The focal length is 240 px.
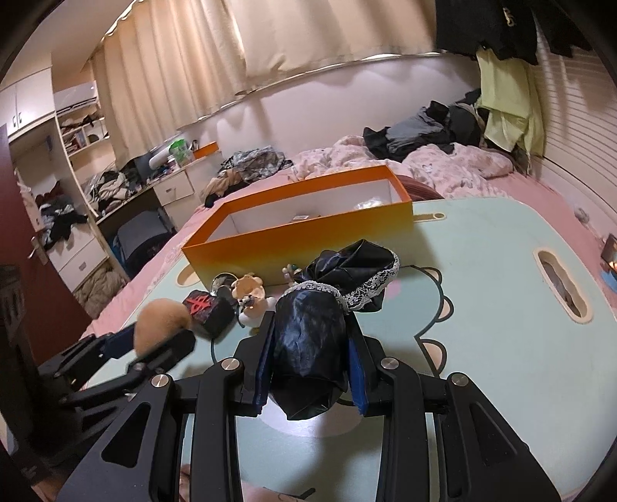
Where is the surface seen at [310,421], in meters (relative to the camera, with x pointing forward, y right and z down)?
(0.122, 0.002, 0.100)

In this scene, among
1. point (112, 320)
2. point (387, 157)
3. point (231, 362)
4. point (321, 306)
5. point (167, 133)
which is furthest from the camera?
point (167, 133)

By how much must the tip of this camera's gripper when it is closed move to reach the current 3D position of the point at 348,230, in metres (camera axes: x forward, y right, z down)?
(0.069, 0.034, -0.061)

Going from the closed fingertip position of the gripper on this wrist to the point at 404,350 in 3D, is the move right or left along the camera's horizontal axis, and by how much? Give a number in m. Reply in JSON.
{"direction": "right", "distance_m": 0.066}

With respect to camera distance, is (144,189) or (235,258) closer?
(235,258)

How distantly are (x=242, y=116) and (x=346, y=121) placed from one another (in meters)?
0.697

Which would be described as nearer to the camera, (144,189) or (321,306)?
(321,306)

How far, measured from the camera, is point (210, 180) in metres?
1.470

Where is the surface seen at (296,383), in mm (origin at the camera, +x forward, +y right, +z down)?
(82, -4, 47)

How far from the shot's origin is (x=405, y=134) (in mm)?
939

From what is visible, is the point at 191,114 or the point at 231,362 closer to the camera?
the point at 231,362

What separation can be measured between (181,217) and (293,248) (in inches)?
61.54

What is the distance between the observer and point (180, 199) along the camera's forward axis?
140.1 centimetres

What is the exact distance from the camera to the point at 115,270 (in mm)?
1503

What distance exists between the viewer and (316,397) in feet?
0.269

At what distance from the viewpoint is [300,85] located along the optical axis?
1.159 m

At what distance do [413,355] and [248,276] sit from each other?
0.165 m

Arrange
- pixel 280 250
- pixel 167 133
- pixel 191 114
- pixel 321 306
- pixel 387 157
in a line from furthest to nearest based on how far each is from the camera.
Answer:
1. pixel 167 133
2. pixel 191 114
3. pixel 387 157
4. pixel 280 250
5. pixel 321 306

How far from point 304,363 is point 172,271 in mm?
364

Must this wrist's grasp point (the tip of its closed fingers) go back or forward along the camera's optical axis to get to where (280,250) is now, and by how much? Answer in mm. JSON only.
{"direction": "forward", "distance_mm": 90}

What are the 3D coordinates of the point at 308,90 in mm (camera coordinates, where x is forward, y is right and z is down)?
(1168, 11, -1011)

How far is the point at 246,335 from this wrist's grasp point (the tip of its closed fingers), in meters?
0.095

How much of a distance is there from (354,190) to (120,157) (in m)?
2.289

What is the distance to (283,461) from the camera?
102mm

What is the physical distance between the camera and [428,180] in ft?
2.135

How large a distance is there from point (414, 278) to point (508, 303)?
9.2 centimetres

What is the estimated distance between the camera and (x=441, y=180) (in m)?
0.628
